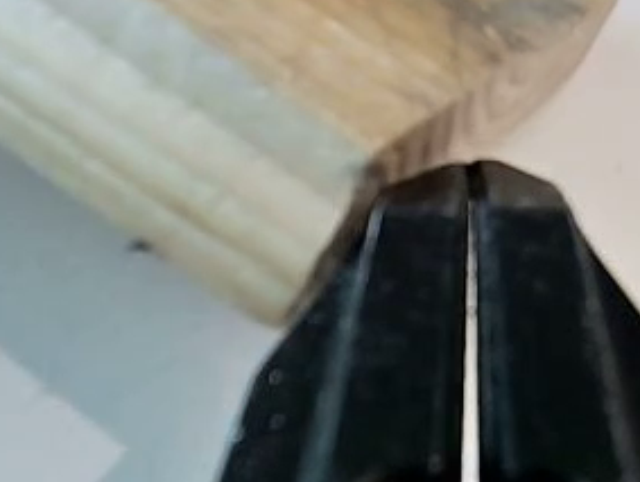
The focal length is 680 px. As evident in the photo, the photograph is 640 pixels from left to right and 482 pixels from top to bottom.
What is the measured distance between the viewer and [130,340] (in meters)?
0.12

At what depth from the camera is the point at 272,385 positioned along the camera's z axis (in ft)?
0.22

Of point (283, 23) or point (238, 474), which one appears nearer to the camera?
point (238, 474)

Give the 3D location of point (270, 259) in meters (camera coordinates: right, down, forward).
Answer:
(-0.006, 0.002, 0.091)

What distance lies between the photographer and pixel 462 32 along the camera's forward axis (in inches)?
4.09

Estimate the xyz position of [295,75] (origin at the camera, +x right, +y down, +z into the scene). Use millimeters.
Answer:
(-3, -20, 81)

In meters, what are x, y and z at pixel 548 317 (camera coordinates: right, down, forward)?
(0.022, 0.007, 0.063)

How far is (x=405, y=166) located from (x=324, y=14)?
0.079ft

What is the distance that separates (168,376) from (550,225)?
0.236 ft

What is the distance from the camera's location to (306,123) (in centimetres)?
7.8

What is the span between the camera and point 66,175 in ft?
0.34

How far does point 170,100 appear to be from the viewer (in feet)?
0.28

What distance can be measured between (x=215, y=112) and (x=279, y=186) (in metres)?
0.01

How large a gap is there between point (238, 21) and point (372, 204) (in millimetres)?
28

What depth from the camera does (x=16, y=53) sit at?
0.310 feet

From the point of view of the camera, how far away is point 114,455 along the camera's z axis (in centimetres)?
11.4

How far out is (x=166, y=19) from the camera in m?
0.08
